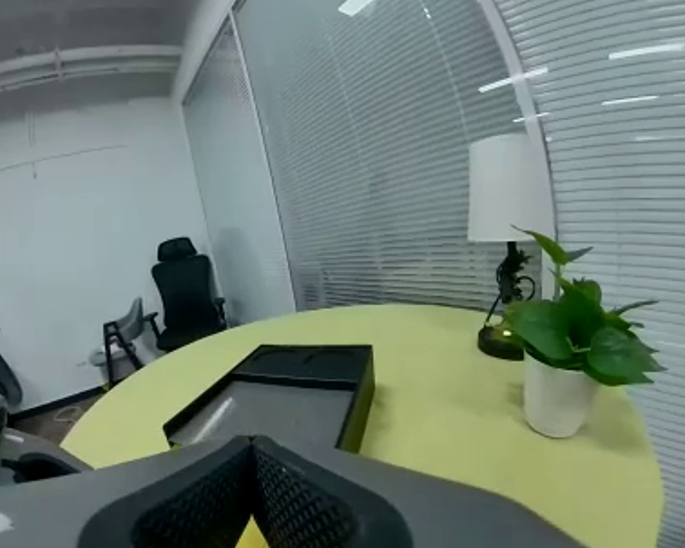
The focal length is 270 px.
Seen from the camera, the spot at pixel (332,225) lies at a depth of 113.5cm.
The depth of the spot at pixel (372,378) is 40.9cm.
The scene depth at the spot at pixel (356,185) is 100.6cm.
Between the spot at pixel (158,78) and the spot at pixel (356,185), the distance is 250.1cm.
The vector from the spot at pixel (372,378) to the spot at pixel (332,225) has a length of 81.1cm.
From the lens, the spot at pixel (158,78) is about 193.3cm away.
Of the spot at pixel (492,400) and the spot at pixel (475,481), the one sitting further away is the spot at pixel (492,400).
A straight line from the spot at pixel (492,400) to the spot at pixel (354,147) would be 87.4cm long.
